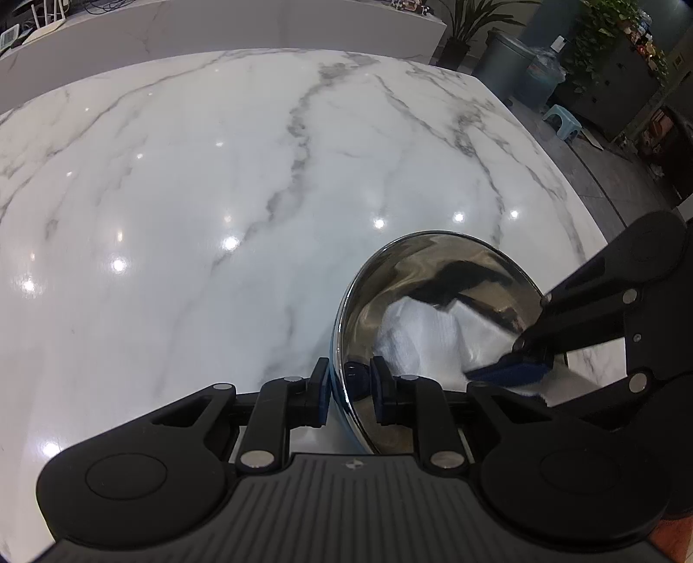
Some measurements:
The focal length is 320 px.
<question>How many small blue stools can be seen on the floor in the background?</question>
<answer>One</answer>
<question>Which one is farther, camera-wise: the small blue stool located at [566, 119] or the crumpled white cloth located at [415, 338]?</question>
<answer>small blue stool</answer>
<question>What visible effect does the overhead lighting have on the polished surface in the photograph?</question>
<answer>Small, bright spots of reflected light</answer>
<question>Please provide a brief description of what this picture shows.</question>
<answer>Black gripper jaws are positioned at a shiny metal bowl containing a white, cloth-like item, on a white tabletop with grey veins.</answer>
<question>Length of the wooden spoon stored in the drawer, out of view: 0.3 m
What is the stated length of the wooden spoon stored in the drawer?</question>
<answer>0.3 m</answer>
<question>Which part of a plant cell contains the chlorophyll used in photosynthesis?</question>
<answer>The chloroplast</answer>
